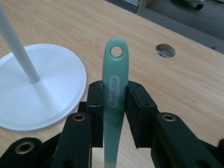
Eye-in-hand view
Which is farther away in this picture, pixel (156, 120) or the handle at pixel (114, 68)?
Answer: The handle at pixel (114, 68) is the more distant one.
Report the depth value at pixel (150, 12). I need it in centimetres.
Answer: The camera is 156.2 cm from pixel (150, 12).
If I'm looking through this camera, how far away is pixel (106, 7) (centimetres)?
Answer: Somewhere near 47.4 cm.
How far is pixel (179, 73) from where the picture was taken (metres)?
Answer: Pixel (179, 73) sits about 0.354 m away.
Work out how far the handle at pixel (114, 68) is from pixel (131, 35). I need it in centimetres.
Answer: approx 34.4 cm
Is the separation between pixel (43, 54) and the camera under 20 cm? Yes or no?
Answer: No
